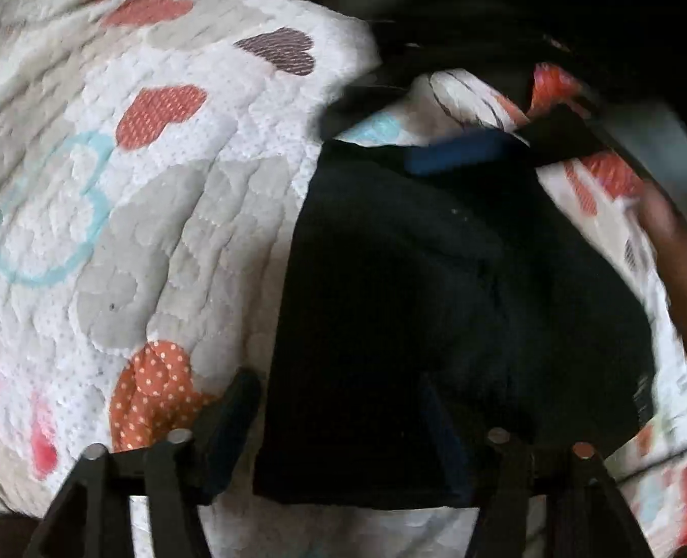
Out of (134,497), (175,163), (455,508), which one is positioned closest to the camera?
(134,497)

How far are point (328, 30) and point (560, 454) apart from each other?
14.32 inches

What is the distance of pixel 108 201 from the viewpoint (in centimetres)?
12.0

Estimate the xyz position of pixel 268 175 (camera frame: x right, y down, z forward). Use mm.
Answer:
(-40, -56, 159)

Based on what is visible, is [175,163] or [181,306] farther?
[175,163]

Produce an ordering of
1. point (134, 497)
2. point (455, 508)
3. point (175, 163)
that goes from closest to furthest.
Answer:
point (134, 497) < point (455, 508) < point (175, 163)

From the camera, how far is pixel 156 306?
0.370 ft

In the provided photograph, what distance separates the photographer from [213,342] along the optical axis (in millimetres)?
117

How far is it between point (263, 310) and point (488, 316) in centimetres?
11.7

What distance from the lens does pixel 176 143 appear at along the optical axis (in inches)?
5.67

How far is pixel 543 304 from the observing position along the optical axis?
17.8 centimetres

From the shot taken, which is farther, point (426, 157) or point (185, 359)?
point (426, 157)

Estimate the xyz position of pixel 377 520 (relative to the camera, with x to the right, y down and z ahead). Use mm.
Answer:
(15, 103, 104)

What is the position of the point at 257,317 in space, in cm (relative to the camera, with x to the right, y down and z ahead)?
(-3.7, 1.6, 12.9)

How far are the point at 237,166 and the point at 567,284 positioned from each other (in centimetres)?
23.6

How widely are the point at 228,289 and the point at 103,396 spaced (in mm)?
72

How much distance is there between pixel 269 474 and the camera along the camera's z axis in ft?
0.33

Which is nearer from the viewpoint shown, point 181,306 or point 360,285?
point 181,306

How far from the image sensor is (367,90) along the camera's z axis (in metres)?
0.10

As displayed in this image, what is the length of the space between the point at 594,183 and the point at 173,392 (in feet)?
2.04

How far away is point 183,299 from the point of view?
119mm

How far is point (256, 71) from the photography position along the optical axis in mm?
186

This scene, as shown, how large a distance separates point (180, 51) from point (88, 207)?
15.5 centimetres
